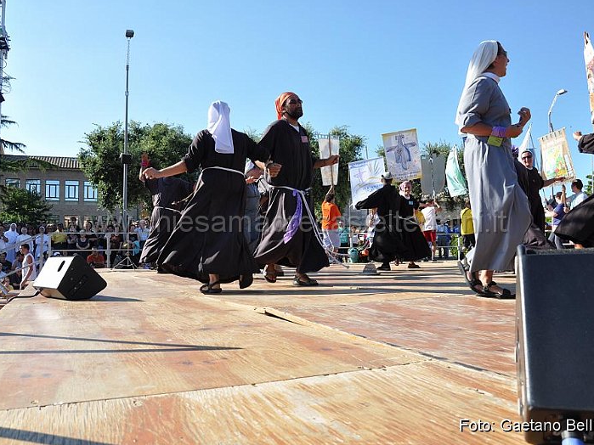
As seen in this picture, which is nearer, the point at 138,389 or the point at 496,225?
the point at 138,389

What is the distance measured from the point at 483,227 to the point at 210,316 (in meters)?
2.14

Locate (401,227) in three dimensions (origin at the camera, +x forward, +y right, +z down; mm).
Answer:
(9205, 1841, 82)

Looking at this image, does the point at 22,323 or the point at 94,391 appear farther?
the point at 22,323

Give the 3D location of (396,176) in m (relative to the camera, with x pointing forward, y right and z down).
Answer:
(17.58, 3.34, -1.56)

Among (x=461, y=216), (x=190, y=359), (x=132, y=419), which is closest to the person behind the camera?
(x=132, y=419)

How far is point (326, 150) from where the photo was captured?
21.5 m

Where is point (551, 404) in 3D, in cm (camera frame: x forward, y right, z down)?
(85, 41, 29)

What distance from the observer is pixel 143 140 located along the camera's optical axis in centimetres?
3729

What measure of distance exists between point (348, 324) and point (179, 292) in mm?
2690

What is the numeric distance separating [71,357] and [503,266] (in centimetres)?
295

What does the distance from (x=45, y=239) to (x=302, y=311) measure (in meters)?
15.5

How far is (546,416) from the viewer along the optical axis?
873 millimetres

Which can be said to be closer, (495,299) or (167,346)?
(167,346)

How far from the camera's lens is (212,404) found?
128 centimetres

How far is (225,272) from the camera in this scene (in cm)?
480

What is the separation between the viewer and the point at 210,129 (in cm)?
523

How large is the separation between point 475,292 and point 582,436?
131 inches

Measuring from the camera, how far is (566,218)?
442 cm

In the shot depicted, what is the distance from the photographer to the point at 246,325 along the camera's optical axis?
2.55 metres

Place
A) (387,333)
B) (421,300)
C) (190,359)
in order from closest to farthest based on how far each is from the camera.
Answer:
(190,359), (387,333), (421,300)

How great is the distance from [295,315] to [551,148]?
41.0 ft

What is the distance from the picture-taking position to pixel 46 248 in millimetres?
16906
